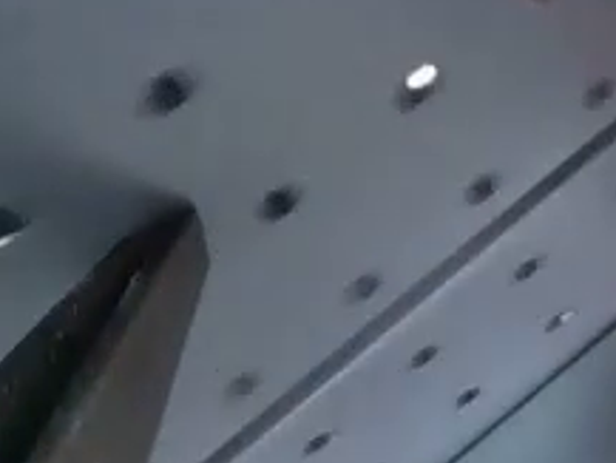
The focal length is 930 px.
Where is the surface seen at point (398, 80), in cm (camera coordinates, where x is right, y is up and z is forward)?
(1.3, 2.0, 13.0)

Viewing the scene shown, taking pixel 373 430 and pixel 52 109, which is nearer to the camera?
pixel 52 109

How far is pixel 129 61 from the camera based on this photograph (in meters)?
0.112

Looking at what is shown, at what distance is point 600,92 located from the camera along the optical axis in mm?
151

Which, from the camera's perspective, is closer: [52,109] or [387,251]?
[52,109]

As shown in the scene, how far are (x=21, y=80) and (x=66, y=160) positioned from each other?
11 millimetres

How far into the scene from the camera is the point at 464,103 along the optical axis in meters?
0.137

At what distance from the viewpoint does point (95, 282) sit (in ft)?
0.372

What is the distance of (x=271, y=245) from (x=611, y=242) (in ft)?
0.237

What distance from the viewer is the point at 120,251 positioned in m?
0.120

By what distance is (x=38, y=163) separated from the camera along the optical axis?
115mm

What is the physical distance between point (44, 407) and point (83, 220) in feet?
0.099

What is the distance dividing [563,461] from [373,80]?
9.7 cm

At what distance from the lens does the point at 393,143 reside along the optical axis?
136mm

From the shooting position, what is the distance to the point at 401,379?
6.65 inches

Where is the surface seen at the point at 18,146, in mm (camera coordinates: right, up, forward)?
(-31, 9, 113)

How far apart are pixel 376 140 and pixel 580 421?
8.7cm

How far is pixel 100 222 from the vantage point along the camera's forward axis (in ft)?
0.402

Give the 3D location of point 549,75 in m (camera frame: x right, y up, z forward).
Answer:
(0.037, 0.024, 0.141)

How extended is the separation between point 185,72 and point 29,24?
18 millimetres
